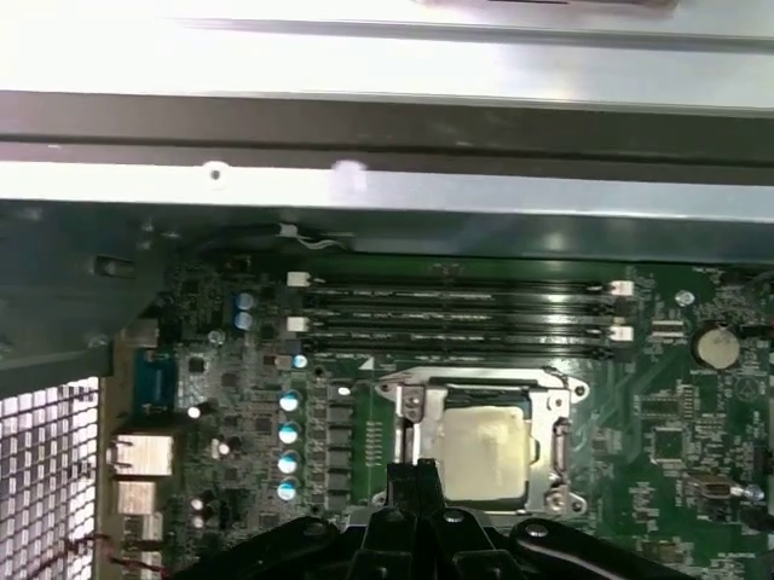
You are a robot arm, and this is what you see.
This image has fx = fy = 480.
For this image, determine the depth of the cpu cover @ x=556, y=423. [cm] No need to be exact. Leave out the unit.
23
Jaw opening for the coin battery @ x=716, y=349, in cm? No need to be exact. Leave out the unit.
2
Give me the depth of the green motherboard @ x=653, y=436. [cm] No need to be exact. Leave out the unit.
23
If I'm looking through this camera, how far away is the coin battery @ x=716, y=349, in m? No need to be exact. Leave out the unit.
0.23
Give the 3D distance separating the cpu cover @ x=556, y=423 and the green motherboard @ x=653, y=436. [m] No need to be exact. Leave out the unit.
0.05
